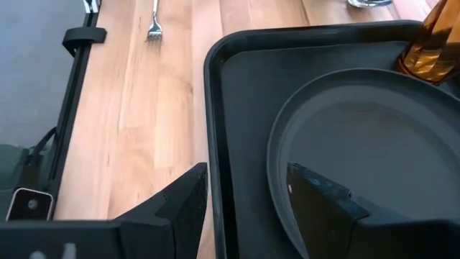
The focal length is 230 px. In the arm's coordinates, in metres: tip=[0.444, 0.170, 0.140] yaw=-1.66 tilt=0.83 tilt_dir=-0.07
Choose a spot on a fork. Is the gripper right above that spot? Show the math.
Fork: at (155, 32)
Where the gripper would land: (240, 214)
Gap right in the image ≈ -0.128 m
Gap up in the image ≈ 0.268 m
Image right, in the arm's axes = (cos(yaw), sin(yaw)) = (cos(-1.66), sin(-1.66)) = (-0.089, -0.996)
Image up, in the arm's axes = (-sin(yaw), cos(yaw)) = (0.996, -0.089)
Move = gap right * image right + gap up * image up = -0.128 * (-0.089, -0.996) + 0.268 * (0.996, -0.089) = (0.278, 0.104) m
New position = tip + move = (0.444, 0.170) + (0.278, 0.104) = (0.722, 0.274) m
Distance to move = sqrt(0.278^2 + 0.104^2) = 0.297 m
Lined up (within 0.02 m)? 0.297 >= 0.02, so no
